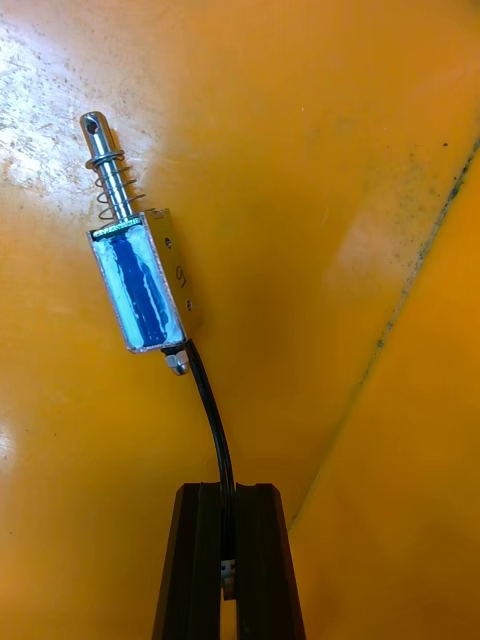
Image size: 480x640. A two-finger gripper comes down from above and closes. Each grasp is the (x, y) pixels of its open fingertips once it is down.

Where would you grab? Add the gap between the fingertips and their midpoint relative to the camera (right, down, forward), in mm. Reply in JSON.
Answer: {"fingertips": [[91, 358], [242, 310]], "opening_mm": 42, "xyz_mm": [-16, 6, 104]}

